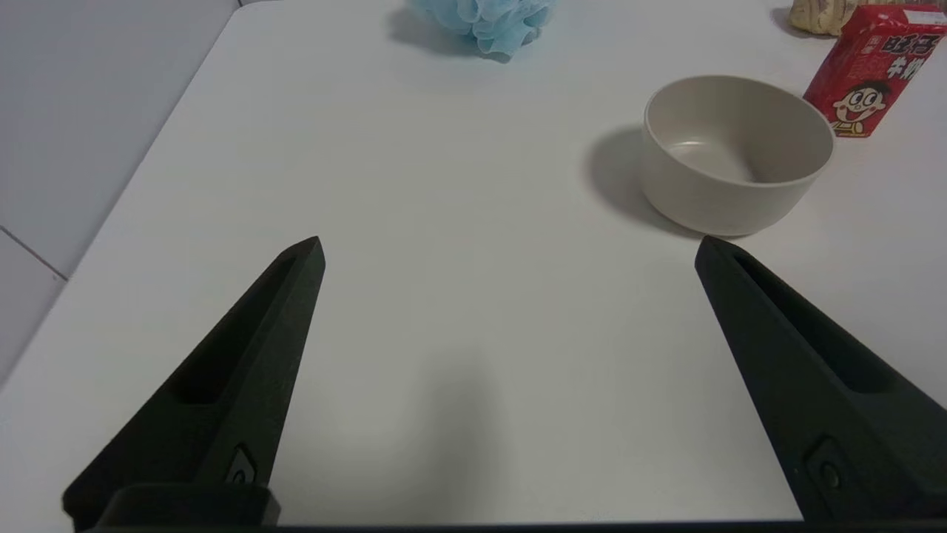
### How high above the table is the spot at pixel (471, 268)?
0.0 inches

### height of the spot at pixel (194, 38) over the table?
0.9 inches

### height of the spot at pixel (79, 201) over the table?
0.8 inches

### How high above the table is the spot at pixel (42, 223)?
1.3 inches

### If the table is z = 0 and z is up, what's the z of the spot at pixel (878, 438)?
6.9 inches

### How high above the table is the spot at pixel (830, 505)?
6.3 inches

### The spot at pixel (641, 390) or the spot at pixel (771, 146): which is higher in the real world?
the spot at pixel (771, 146)

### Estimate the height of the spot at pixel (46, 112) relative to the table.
3.0 inches

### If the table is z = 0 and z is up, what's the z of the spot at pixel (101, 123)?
1.7 inches

